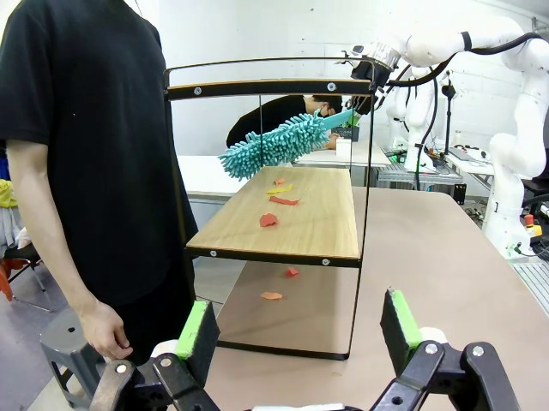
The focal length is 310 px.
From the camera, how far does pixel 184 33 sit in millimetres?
2163

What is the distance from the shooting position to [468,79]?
2866mm

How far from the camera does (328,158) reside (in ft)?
6.341

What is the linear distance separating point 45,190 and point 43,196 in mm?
11

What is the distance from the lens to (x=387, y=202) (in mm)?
932

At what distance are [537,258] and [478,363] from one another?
1.103 meters

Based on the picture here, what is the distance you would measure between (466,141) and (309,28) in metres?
2.221

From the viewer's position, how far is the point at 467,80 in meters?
2.871

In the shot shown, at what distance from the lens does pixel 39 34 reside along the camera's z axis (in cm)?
29.6

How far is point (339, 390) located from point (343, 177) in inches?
15.73

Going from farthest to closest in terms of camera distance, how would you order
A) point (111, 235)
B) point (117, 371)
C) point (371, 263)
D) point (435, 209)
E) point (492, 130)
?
point (492, 130), point (435, 209), point (371, 263), point (111, 235), point (117, 371)

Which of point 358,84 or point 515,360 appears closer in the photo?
point 358,84

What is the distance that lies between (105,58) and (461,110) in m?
3.660

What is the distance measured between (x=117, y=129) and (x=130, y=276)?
0.875ft

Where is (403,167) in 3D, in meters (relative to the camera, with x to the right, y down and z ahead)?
(0.887, -0.296, 2.010)

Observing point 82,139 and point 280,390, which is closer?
point 280,390

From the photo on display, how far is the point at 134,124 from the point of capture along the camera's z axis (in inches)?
19.84

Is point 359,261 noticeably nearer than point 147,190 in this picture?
Yes

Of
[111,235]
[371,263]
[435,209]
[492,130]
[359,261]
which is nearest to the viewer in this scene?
[359,261]

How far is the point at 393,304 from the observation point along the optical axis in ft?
0.389

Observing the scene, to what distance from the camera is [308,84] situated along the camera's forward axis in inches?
10.13

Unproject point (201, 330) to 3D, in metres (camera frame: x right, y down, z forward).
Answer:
(-0.030, 0.049, 0.116)

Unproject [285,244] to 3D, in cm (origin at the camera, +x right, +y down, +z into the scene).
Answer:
(1.2, 3.9, 35.3)
